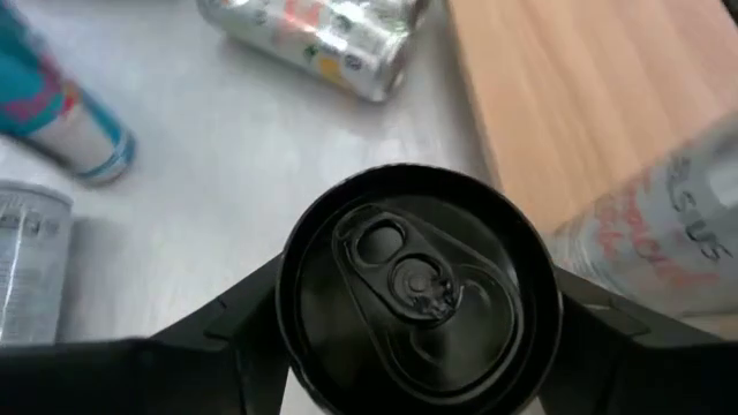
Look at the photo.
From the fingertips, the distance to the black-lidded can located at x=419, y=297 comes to 3.9 centimetres.
